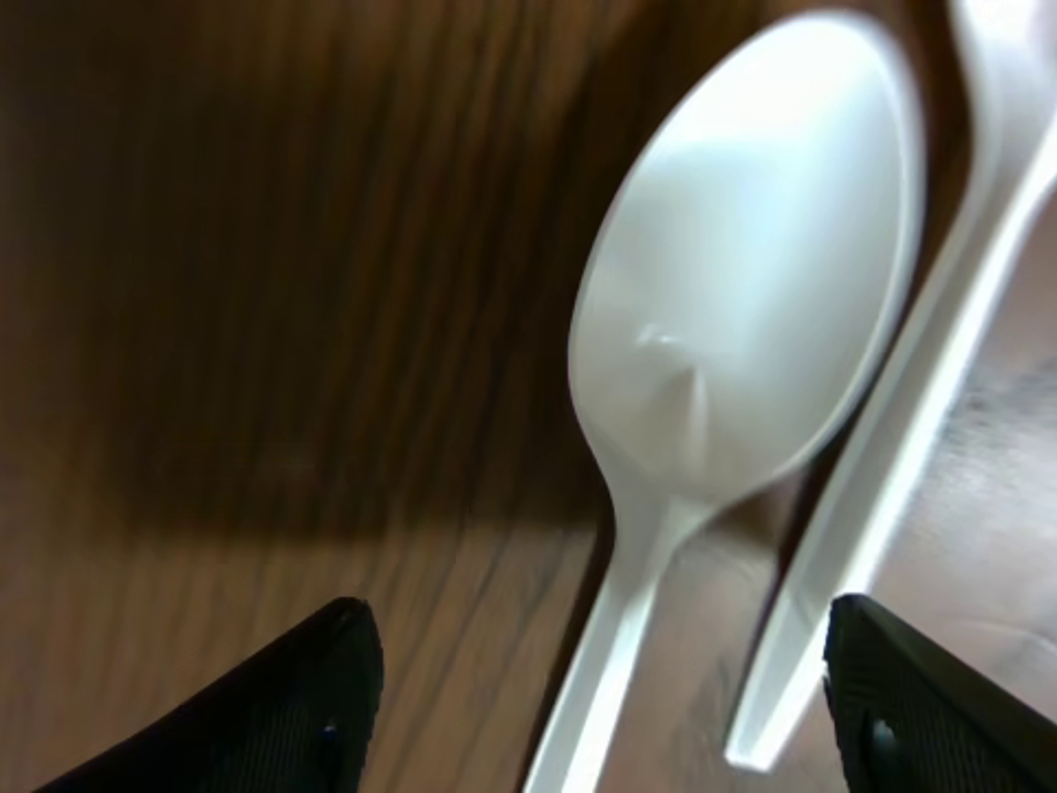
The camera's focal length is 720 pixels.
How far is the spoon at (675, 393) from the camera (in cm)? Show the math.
Physical size ≈ 3.9 cm
Opposite edges: (571, 341), (805, 458)
Apparent size = √((805 − 571)² + (458 − 341)²) = 262 px
Distance from the camera = focal length × physical size ÷ apparent size = 720 × 3.9 ÷ 262 = 10.7 cm
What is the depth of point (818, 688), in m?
0.12
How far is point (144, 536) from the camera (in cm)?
11.7
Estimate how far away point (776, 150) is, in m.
0.09
